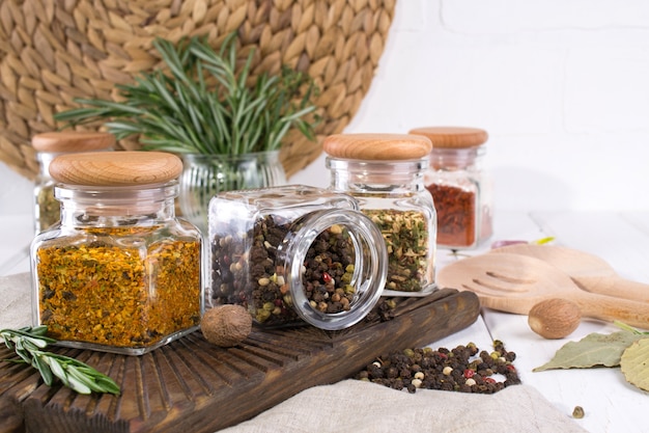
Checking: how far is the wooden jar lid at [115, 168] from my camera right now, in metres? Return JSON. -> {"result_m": 0.526}
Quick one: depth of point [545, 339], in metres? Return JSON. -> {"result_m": 0.596}
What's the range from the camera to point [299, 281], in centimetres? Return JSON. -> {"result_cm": 55.1}
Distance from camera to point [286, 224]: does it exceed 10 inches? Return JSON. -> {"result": true}
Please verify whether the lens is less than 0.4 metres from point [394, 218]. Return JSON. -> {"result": false}
